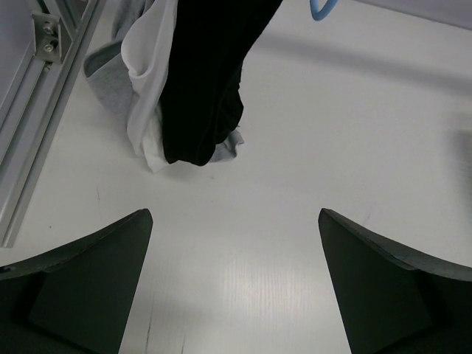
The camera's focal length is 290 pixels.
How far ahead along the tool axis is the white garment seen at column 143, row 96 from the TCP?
16.1cm.
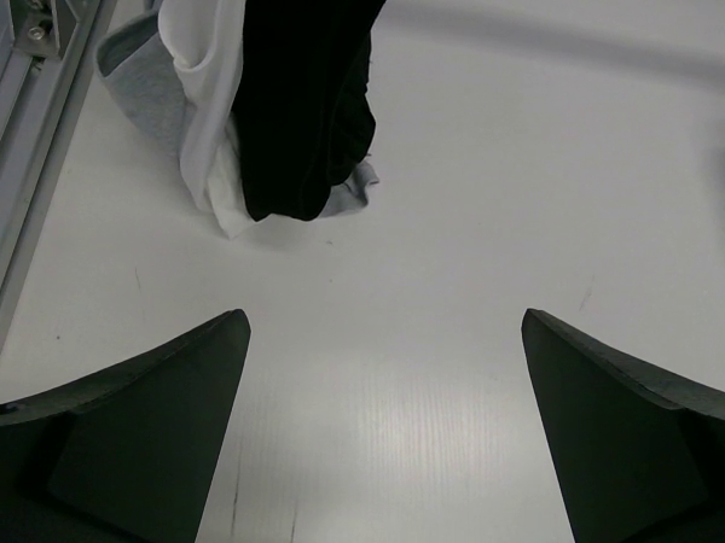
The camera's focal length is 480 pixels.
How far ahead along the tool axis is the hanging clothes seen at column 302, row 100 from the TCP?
16.7cm.
